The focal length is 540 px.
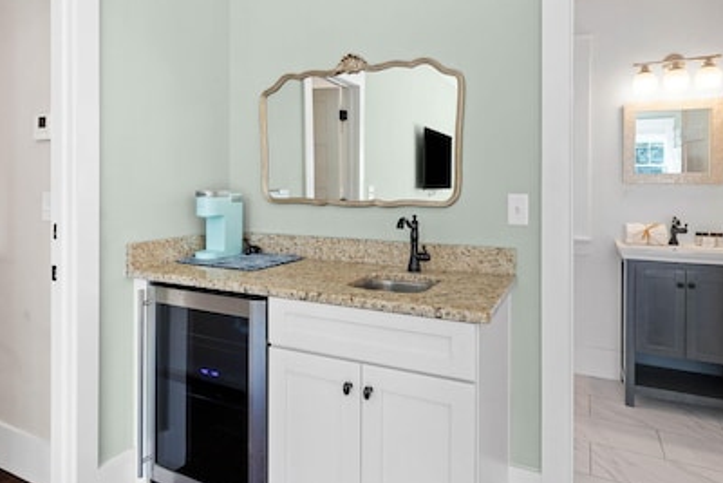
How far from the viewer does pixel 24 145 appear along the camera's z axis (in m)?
2.09

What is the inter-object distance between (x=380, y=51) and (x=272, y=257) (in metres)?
1.04

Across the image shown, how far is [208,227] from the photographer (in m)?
2.38

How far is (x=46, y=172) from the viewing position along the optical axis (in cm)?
203

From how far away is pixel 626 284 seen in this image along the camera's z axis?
3.26 m

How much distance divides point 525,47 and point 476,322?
112cm

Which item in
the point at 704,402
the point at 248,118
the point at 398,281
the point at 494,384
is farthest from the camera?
the point at 704,402

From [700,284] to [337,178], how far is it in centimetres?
213

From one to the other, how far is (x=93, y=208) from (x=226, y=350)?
711 millimetres

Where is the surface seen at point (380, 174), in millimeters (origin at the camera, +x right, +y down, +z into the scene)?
(78, -302, 2366)

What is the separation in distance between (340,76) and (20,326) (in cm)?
173

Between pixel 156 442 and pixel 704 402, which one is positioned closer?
pixel 156 442

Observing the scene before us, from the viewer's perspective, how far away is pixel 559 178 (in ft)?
6.56

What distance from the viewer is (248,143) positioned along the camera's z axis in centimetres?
264

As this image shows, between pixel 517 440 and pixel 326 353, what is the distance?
89cm

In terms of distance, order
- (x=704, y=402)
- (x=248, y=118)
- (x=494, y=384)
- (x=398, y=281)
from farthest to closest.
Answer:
(x=704, y=402) > (x=248, y=118) > (x=398, y=281) > (x=494, y=384)

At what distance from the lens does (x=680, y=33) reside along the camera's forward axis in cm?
339

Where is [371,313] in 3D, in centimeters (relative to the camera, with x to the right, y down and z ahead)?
(3, 22, 168)

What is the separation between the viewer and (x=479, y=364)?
62.4 inches

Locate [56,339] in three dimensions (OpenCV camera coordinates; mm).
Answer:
(-1104, 349, 1913)

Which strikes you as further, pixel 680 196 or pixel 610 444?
pixel 680 196

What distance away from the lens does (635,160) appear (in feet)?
11.6

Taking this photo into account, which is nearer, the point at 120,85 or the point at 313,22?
the point at 120,85
